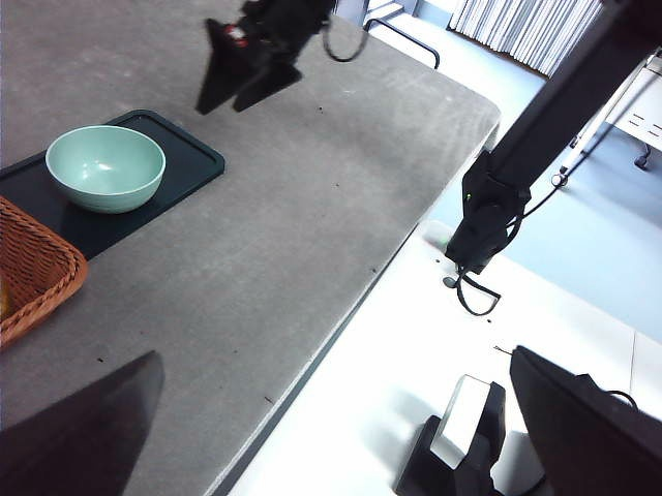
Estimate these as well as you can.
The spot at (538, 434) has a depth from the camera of 107 millimetres.
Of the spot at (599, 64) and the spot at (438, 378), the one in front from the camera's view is the spot at (599, 64).
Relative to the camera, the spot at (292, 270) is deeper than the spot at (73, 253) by 141 millimetres.
